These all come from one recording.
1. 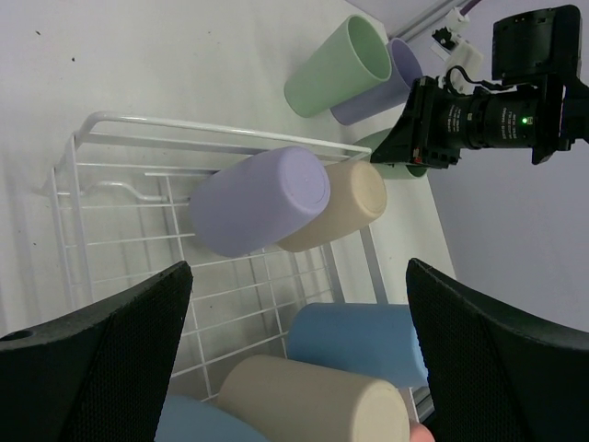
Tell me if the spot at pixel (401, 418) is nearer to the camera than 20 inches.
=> Yes
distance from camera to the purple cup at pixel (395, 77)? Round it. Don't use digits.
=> Nineteen inches
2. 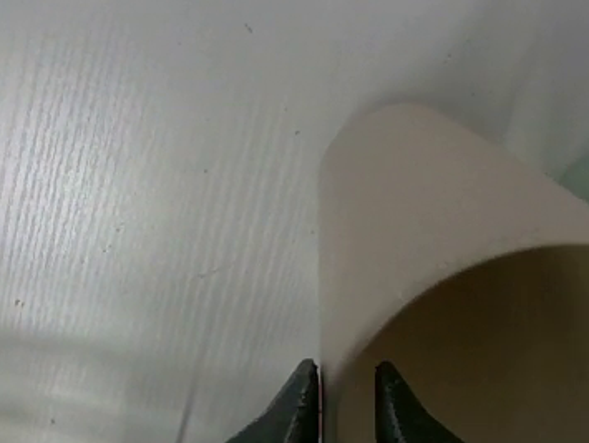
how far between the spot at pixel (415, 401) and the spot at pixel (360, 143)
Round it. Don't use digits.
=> Five inches
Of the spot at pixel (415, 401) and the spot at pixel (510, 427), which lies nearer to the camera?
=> The spot at pixel (415, 401)
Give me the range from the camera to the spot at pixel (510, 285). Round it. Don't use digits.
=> Eight inches
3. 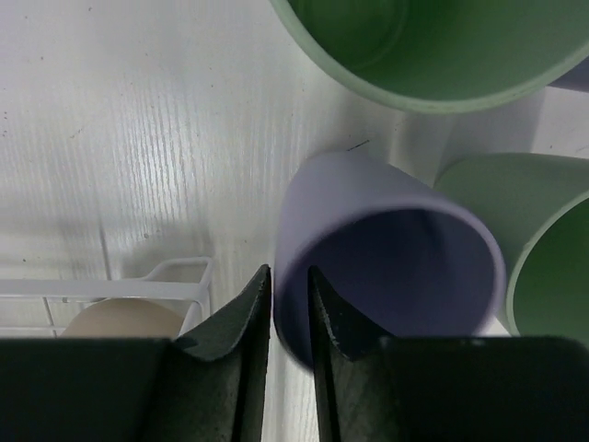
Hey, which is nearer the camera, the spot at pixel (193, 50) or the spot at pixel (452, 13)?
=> The spot at pixel (452, 13)
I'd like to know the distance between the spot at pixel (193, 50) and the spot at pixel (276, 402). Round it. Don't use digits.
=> Ten inches
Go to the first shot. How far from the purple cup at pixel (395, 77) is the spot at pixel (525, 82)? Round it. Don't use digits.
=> Seven inches
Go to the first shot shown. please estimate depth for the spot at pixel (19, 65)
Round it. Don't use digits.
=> Eleven inches
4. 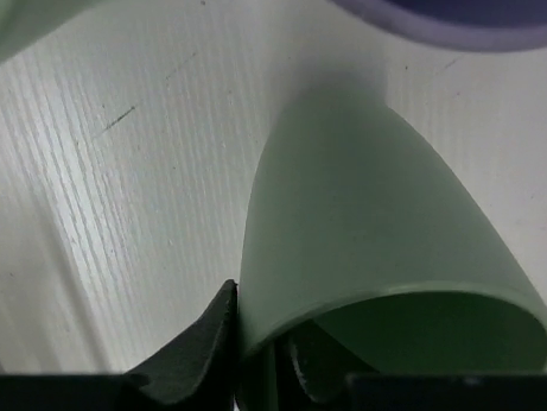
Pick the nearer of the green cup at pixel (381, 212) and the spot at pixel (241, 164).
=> The green cup at pixel (381, 212)
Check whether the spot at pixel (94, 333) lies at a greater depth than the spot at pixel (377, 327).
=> Yes
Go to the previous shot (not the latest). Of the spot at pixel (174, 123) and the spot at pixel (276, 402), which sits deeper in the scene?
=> The spot at pixel (276, 402)
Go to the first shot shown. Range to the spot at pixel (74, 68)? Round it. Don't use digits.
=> Twelve inches
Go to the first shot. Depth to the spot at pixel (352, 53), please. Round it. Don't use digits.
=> Sixteen inches
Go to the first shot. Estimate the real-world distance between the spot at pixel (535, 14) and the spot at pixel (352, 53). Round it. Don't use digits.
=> Seven inches
